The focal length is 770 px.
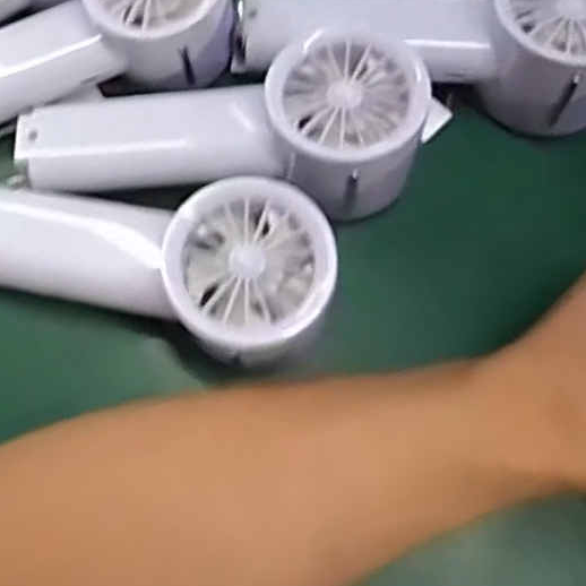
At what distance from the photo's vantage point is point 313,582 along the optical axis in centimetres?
28.4

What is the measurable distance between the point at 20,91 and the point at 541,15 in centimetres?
23.1

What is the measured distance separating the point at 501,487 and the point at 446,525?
0.022 metres

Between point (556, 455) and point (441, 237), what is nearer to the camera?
point (556, 455)

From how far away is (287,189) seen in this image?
292 mm

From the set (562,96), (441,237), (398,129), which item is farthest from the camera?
(441,237)

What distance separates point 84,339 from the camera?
0.321m

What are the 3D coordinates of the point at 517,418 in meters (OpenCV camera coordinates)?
(0.070, 0.038, 0.280)

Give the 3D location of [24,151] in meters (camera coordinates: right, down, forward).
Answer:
(-0.115, -0.060, 0.317)

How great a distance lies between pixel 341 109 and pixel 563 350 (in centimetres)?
11.4

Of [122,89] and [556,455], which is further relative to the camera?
[122,89]

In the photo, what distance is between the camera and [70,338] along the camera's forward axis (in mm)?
321

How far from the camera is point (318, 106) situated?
1.033 feet

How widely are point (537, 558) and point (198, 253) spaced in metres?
0.180

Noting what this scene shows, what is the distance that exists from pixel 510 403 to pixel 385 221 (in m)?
0.120

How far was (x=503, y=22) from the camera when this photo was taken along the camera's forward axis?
0.327 metres

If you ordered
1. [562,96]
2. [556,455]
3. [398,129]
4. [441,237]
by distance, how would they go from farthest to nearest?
[441,237] → [562,96] → [398,129] → [556,455]

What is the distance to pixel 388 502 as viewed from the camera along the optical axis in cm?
28.2

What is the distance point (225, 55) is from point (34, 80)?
9.1 cm

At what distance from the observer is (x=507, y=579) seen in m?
0.356

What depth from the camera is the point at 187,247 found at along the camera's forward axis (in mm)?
297

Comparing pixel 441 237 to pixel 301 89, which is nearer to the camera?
pixel 301 89

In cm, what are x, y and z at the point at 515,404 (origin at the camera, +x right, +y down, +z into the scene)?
(7.0, 3.4, 28.3)
